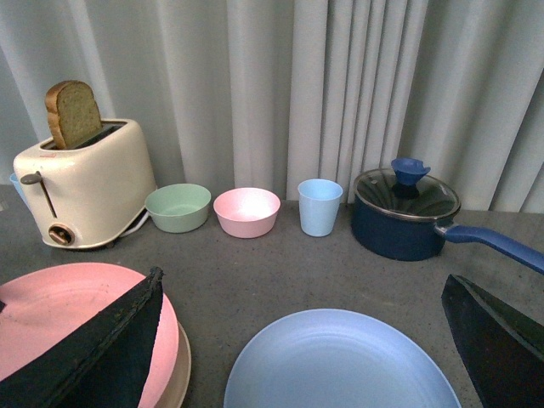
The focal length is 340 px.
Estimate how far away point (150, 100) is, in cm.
65.7
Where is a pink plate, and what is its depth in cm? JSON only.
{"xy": [52, 301], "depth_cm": 40.3}
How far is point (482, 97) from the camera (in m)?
0.599
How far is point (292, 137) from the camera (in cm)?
64.1
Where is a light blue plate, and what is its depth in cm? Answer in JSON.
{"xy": [320, 357], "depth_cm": 38.0}
